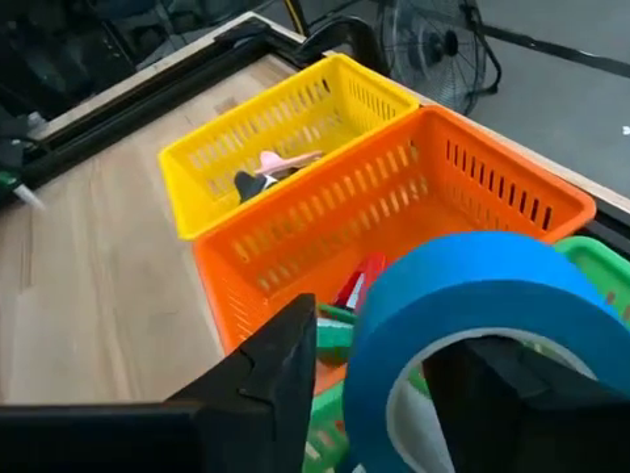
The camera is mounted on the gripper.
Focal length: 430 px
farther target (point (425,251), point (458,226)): point (458,226)
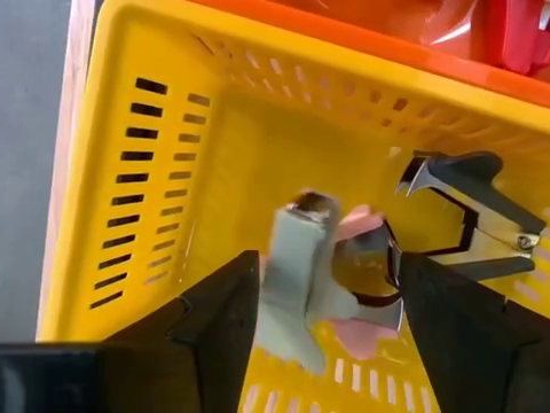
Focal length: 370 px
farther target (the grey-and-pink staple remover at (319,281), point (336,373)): point (336,373)
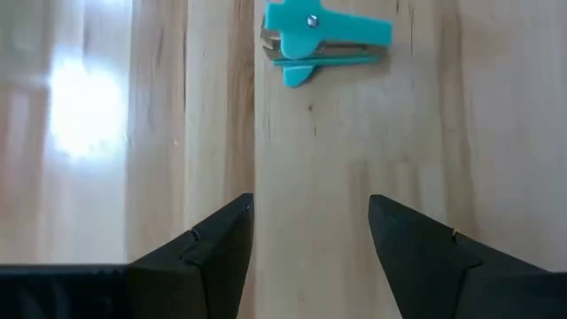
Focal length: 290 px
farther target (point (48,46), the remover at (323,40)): point (48,46)
